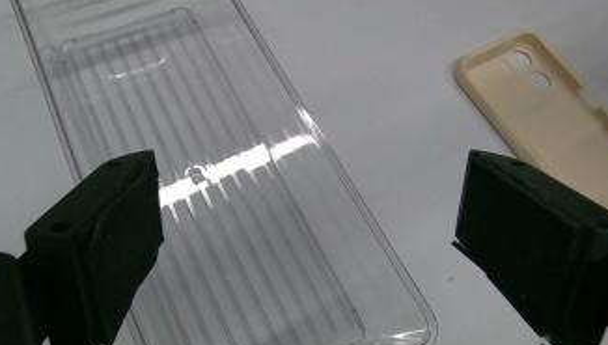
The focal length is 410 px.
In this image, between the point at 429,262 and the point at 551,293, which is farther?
the point at 429,262

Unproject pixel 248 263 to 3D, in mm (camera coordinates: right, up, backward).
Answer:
(-31, -50, -222)

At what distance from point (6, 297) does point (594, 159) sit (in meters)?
0.342

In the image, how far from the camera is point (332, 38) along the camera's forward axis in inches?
11.66

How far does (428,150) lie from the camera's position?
27.2 centimetres

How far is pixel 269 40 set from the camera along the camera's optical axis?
0.286 m

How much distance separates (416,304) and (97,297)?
0.645 feet

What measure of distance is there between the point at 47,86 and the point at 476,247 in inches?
10.09

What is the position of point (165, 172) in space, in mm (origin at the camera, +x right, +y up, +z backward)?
(-82, 0, -235)

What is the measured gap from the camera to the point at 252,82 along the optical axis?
270 millimetres

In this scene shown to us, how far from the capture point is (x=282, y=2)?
11.88 inches

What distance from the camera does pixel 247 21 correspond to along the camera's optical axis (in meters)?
0.285

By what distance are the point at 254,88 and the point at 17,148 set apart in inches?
5.72

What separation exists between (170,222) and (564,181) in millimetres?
257

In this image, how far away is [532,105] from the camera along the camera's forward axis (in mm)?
302

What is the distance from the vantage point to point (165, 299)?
20.7 centimetres

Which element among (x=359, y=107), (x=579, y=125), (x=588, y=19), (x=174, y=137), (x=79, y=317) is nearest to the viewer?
(x=79, y=317)

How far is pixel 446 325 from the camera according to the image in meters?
0.229

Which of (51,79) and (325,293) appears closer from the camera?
(325,293)

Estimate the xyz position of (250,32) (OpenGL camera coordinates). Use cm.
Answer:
(-3.8, 9.9, -28.6)

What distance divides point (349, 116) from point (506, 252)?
7.58 inches

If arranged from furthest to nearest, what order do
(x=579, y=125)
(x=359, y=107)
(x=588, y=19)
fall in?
(x=588, y=19) > (x=579, y=125) > (x=359, y=107)

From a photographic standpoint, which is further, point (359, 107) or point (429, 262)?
point (359, 107)
